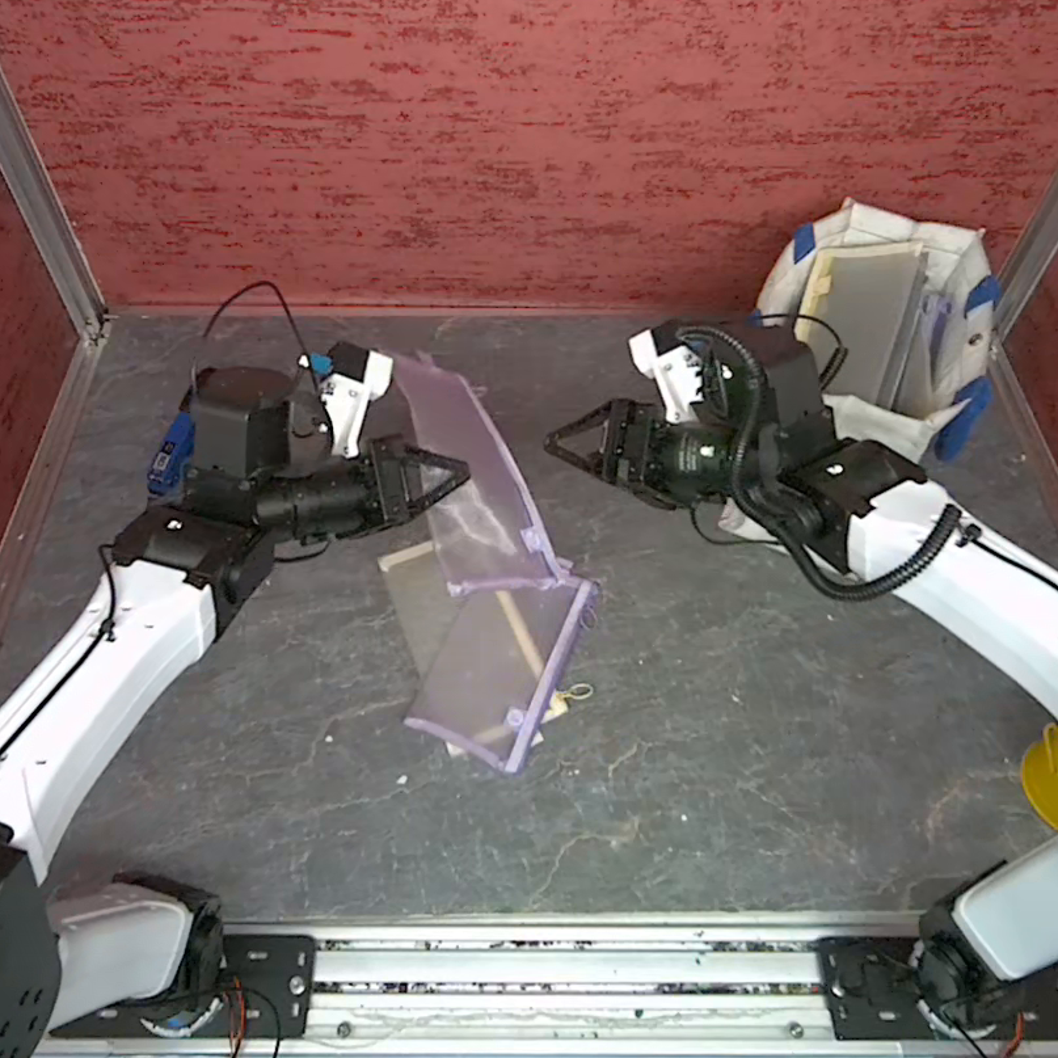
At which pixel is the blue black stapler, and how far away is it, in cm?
(175, 456), 104.6 cm
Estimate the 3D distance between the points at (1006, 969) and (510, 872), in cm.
37.7
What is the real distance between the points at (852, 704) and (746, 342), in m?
0.467
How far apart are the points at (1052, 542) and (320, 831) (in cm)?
81.1
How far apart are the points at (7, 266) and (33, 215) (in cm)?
7.0
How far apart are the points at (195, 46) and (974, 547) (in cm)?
85.4
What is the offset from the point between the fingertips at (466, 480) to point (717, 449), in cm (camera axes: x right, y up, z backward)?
19.2, 2.8, 5.1
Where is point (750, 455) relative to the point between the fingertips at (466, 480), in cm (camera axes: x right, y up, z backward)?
20.1, 2.6, 11.3
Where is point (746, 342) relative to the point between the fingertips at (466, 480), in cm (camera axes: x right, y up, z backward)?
19.0, 10.2, 14.3
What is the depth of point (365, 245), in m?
1.179
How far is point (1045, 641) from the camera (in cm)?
49.1
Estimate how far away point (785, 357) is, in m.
0.636
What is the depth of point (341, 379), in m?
0.720
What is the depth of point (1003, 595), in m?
0.520
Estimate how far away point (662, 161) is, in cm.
108.1
